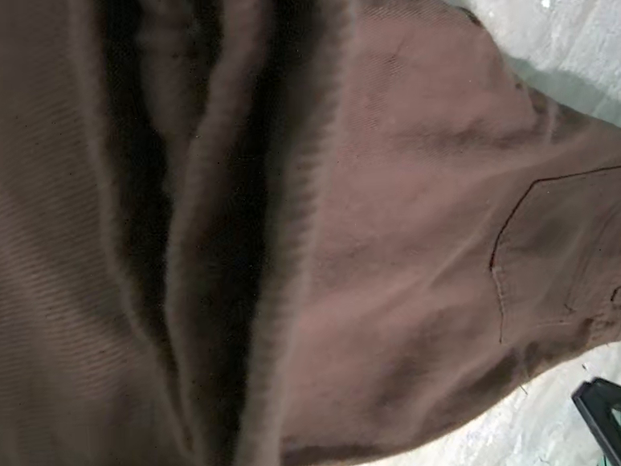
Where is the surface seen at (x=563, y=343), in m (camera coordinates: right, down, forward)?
(0.193, 0.080, 0.472)

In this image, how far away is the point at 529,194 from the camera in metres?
0.381

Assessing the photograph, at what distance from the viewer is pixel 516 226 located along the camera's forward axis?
0.387 metres

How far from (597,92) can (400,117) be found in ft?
0.754

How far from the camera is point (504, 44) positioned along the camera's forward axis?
35.5cm

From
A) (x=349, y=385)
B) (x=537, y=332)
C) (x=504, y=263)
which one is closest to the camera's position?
(x=349, y=385)

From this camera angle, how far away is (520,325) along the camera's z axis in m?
0.420

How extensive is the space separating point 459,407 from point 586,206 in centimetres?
16.3

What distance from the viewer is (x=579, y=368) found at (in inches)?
22.77

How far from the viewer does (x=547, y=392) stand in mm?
550

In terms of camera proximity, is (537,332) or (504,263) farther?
(537,332)

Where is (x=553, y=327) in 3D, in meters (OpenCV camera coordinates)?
(0.179, 0.066, 0.454)

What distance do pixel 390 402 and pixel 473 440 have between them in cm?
17.8

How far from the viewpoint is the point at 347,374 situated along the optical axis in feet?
1.104

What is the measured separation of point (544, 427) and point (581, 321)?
13.8cm

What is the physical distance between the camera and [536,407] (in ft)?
1.791

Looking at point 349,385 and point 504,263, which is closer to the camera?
point 349,385

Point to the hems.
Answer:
[257,104]
